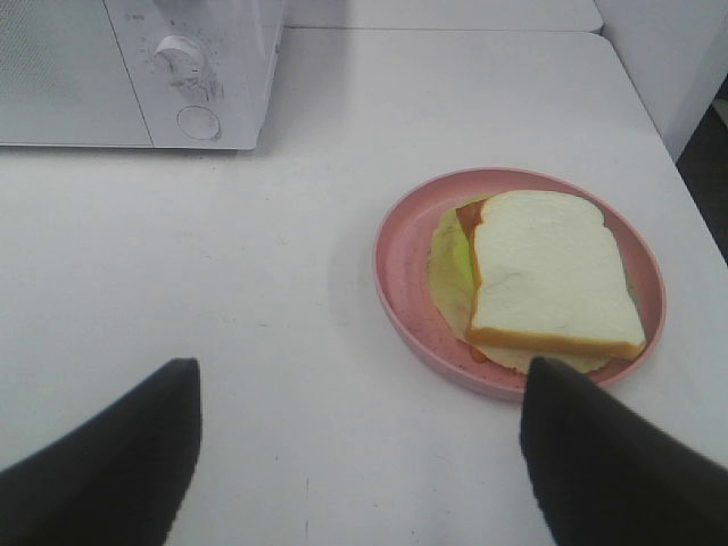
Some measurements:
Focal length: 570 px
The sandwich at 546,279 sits 292 millimeters from the gripper's fingertips.
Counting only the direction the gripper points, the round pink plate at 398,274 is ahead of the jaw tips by 303 millimeters.
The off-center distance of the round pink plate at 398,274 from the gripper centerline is 33 millimeters to the right.
